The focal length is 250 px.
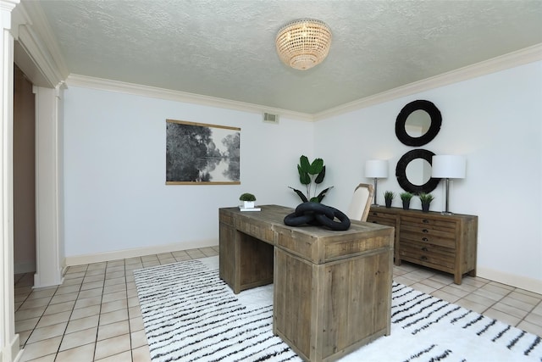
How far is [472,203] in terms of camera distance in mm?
3021

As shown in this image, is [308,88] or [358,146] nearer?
[308,88]

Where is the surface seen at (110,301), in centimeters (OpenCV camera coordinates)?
(-154, 116, 238)

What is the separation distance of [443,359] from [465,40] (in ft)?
8.95

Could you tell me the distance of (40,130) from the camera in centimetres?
265

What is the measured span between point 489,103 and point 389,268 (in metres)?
2.54

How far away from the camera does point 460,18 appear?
2047 mm

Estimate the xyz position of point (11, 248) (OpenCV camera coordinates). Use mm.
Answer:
(-1678, 438, 1603)

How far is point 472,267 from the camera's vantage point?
2.97 meters

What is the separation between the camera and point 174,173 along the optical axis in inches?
157

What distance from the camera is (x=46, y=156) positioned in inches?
106

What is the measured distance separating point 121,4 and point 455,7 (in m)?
2.59

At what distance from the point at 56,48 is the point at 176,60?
3.80 ft

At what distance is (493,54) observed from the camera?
2.66 m

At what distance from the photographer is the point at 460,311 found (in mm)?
2209

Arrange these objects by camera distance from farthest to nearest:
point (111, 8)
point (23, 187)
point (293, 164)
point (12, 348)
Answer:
point (293, 164) → point (23, 187) → point (111, 8) → point (12, 348)

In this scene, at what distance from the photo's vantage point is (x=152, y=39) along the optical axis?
7.91 feet

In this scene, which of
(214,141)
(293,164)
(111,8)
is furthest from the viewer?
(293,164)

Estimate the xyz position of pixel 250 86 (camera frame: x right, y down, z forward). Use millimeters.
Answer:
(-310, -1404, 3701)

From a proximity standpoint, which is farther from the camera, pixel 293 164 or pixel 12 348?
pixel 293 164

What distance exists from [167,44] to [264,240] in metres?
2.17

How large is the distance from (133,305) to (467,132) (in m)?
4.18

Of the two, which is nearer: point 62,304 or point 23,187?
point 62,304
